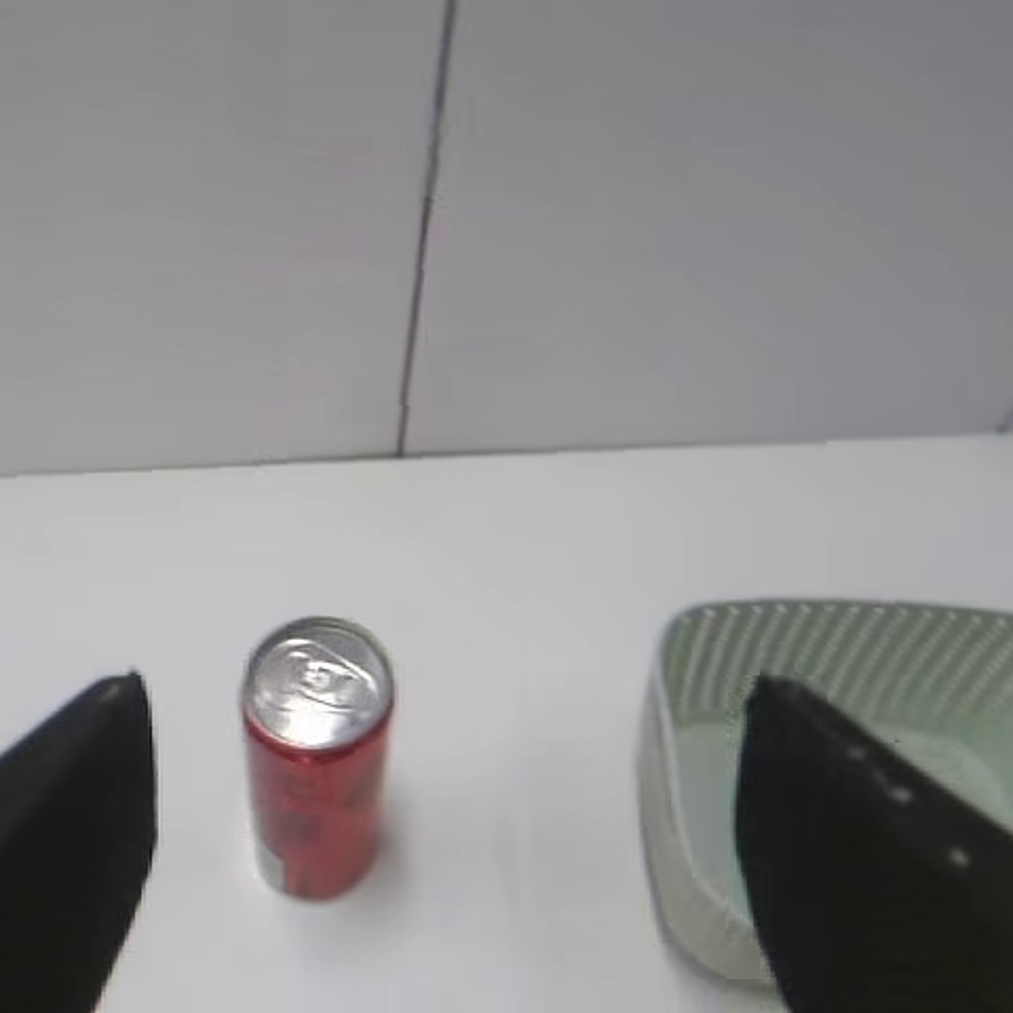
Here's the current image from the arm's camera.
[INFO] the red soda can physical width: 2.0 inches
